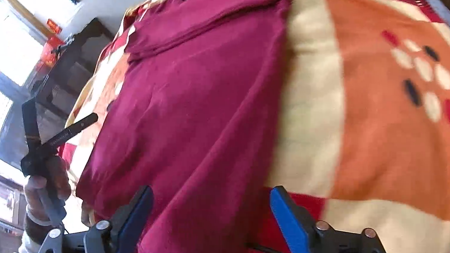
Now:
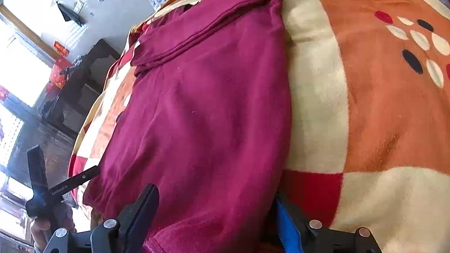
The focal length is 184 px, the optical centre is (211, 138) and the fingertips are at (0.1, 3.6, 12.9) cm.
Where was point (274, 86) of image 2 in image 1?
[270, 98]
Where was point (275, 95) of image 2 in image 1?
[269, 108]
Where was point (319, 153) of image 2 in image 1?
[306, 176]
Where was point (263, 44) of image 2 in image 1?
[263, 50]
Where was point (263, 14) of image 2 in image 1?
[266, 17]
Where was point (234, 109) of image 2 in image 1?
[227, 116]
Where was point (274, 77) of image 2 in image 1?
[270, 88]
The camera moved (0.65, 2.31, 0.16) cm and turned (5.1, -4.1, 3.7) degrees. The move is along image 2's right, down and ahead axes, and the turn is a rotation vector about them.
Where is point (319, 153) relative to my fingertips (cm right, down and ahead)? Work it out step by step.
In image 1: (306, 176)
Lens distortion: too large to triangulate
Depth ≈ 11.2 cm
Right of the camera ≈ 7.5 cm
Down from the camera ≈ 1.0 cm
Offset = (right, down, depth) − fingertips = (7.5, 1.0, 11.2) − (0.1, 3.6, 12.9) = (7.4, -2.6, -1.7) cm
Would closing now pinch that exact spot? no
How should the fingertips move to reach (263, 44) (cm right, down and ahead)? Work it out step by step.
In image 1: (263, 50)
Lens distortion: too large to triangulate
Depth ≈ 17.9 cm
Right of the camera ≈ 5.8 cm
Down from the camera ≈ -10.4 cm
Offset = (right, down, depth) − fingertips = (5.8, -10.4, 17.9) − (0.1, 3.6, 12.9) = (5.7, -14.0, 5.0) cm
Would closing now pinch that exact spot? no
